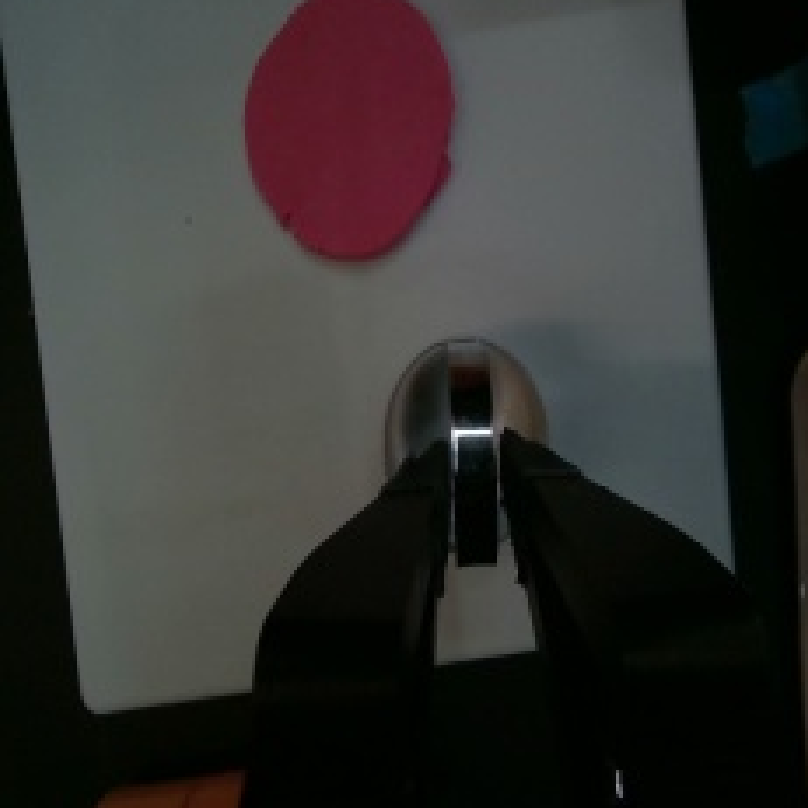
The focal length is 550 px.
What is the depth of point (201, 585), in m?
0.221
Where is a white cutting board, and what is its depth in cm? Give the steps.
Position in the image: (145, 414)
Edge pixels: (40, 335), (703, 253)
Span in pixels = sqrt((703 - 40)**2 + (335 - 253)**2) = 668 px
Real span ~ 26.6 cm
Depth = focal length * real span / span in pixels = 550 * 26.6 / 668 = 21.9 cm
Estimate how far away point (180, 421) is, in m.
0.219
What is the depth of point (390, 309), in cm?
21.3
